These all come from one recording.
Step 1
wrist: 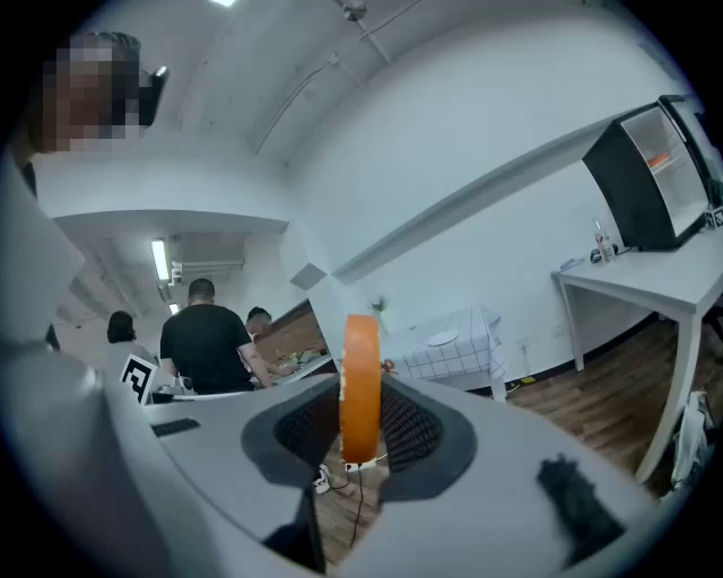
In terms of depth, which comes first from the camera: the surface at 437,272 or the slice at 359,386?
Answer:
slice at 359,386
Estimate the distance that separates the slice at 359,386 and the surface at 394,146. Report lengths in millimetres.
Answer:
1510
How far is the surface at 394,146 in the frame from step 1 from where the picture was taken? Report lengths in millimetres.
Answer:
1051
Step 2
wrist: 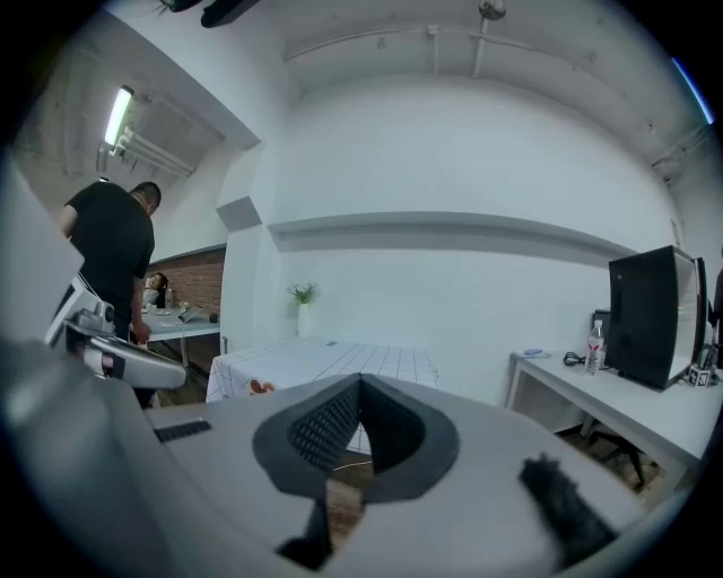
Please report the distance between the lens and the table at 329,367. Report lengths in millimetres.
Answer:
612
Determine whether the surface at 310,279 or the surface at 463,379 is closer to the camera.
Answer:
surface at 463,379
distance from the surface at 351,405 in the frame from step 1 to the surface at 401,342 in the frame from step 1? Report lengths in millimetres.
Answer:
985
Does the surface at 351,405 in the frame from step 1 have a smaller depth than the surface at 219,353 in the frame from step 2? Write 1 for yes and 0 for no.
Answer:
1
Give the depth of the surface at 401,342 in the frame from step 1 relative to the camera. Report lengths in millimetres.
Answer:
1003
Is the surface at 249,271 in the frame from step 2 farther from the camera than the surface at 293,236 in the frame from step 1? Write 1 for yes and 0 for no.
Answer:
0
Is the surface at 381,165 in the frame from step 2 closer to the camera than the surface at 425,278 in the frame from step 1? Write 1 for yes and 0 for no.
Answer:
1
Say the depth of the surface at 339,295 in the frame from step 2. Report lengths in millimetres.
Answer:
1008
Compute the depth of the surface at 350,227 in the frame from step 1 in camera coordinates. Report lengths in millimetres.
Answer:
1369
